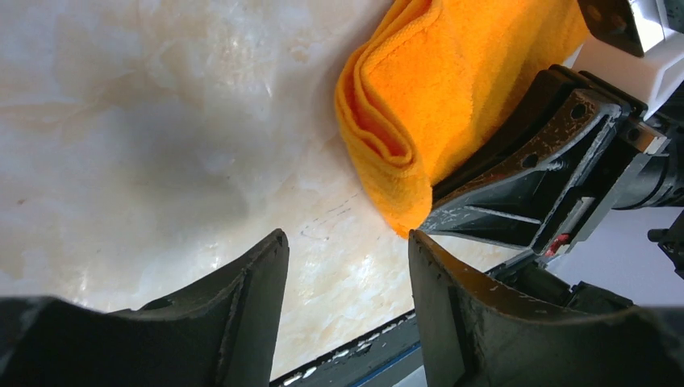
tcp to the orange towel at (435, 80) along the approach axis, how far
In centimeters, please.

Approx. 7.2 cm.

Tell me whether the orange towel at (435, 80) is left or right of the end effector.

Right.

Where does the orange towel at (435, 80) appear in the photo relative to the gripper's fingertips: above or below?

Above.

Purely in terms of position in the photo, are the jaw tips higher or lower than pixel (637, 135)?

Lower.

